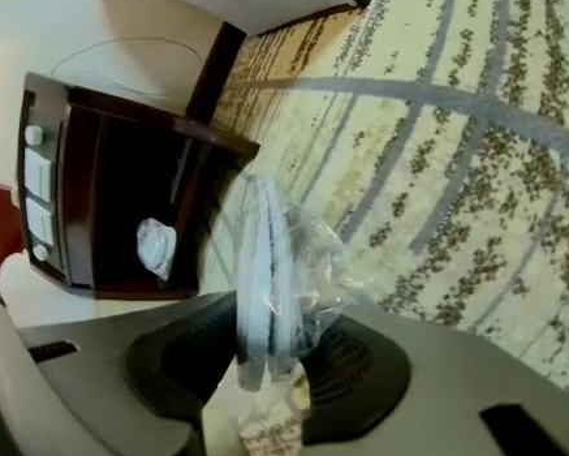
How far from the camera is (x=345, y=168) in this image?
23.8cm

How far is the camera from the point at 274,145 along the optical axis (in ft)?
1.185

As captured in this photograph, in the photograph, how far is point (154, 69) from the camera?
507 millimetres

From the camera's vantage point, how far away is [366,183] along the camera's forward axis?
216 millimetres

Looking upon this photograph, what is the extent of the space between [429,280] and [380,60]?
27.3 cm

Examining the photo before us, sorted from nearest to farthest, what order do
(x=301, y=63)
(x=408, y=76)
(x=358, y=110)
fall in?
(x=408, y=76)
(x=358, y=110)
(x=301, y=63)

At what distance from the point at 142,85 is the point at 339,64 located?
74.7 centimetres

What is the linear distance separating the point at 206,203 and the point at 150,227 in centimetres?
19.8

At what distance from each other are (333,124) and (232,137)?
209 millimetres

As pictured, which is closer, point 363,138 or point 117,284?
point 363,138

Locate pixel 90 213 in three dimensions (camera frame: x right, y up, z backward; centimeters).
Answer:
(-38.8, 1.5, -29.2)

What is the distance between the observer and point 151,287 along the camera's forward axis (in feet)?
1.643

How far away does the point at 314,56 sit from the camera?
28.7cm

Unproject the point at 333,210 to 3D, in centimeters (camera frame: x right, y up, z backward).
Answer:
(6.4, 2.2, -24.9)

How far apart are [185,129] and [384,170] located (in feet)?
1.084

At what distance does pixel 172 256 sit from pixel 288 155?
1.081ft

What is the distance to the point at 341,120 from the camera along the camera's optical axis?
24.5 cm

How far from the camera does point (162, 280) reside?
49.5 cm

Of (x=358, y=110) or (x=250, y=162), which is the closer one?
(x=358, y=110)

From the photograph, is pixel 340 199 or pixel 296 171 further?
pixel 296 171

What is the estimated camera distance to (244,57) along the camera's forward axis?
55.1 cm

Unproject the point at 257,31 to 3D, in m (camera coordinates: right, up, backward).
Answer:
(-0.079, 0.623, -0.440)

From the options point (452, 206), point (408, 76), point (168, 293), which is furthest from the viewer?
point (168, 293)
